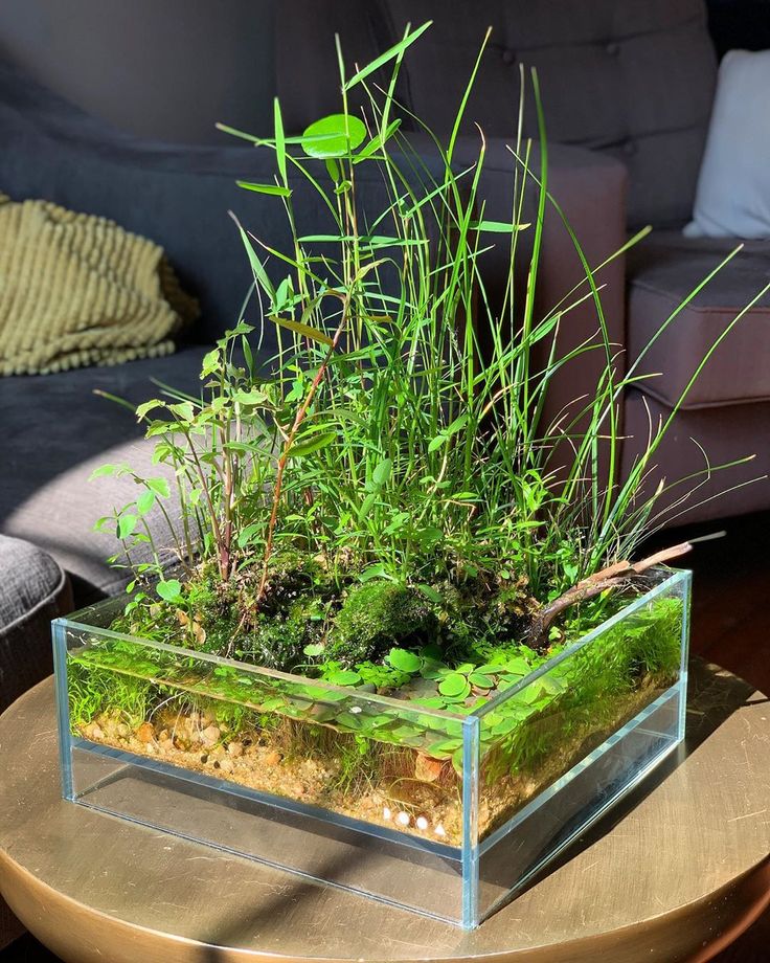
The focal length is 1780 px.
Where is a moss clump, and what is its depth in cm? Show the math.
Location: (379, 623)
Endpoints: (326, 642), (428, 605)
Size in pixels = √((428 - 326)² + (642 - 605)²) = 109 px
Physical size ≈ 6.2 cm
Depth = focal length · physical size / size in pixels = 1780 · 6.2 / 109 = 101.2 cm
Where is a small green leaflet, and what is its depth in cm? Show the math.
Location: (333, 136)
Endpoints: (302, 146), (364, 127)
Size in pixels = √((364 - 302)² + (146 - 127)²) = 65 px
Physical size ≈ 3.5 cm
Depth = focal length · physical size / size in pixels = 1780 · 3.5 / 65 = 95.8 cm
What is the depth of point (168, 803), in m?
1.020
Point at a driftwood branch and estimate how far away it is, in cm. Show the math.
Location: (598, 586)
Endpoints: (531, 628), (688, 542)
Size in pixels = √((688 - 531)² + (628 - 542)²) = 179 px
Physical size ≈ 10.6 cm
Depth = focal length · physical size / size in pixels = 1780 · 10.6 / 179 = 105.4 cm
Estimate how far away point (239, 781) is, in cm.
99.6
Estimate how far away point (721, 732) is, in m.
1.107
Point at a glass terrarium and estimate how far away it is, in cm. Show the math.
Location: (378, 753)
Endpoints: (64, 758), (681, 737)
Size in pixels = √((681 - 64)² + (758 - 737)²) = 617 px
Physical size ≈ 33.9 cm
Depth = focal length · physical size / size in pixels = 1780 · 33.9 / 617 = 97.8 cm
